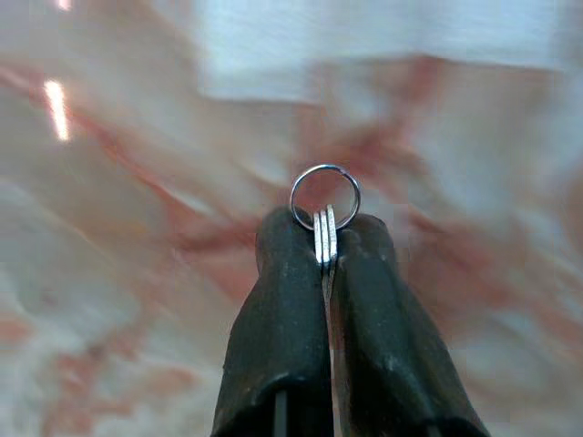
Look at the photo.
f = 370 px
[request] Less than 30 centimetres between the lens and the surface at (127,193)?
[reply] yep
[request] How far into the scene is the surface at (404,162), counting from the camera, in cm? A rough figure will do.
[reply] Looks like 11 centimetres.
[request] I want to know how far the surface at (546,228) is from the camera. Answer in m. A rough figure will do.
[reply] Looks like 0.12 metres.
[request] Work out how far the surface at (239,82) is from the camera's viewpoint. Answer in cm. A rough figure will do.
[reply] The camera is 11 centimetres from the surface at (239,82).
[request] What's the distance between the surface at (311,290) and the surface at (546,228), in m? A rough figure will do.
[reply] Around 0.09 metres.
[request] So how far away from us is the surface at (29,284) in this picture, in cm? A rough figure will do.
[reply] Maybe 15 centimetres.
